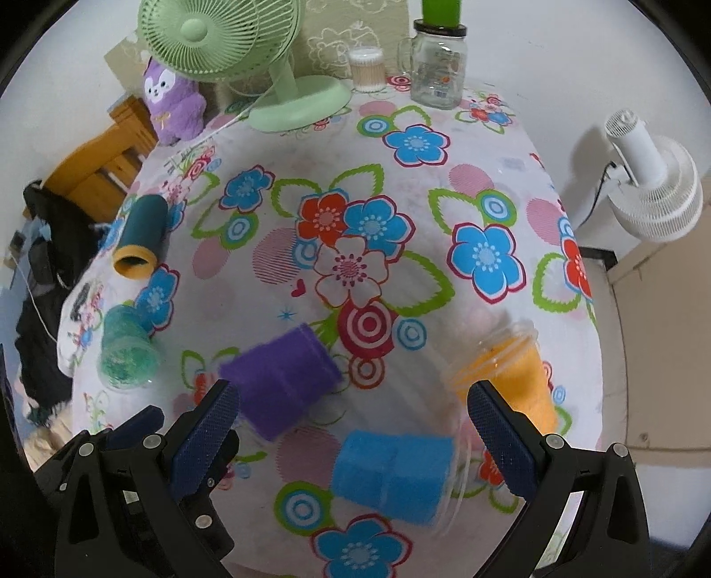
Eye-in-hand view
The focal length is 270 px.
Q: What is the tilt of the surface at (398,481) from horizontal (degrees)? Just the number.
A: 18
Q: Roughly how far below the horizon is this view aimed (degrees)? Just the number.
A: 67
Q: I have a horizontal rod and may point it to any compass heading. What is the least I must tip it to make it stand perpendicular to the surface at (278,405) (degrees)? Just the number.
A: 47
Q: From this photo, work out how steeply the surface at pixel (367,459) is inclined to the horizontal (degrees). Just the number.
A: 32
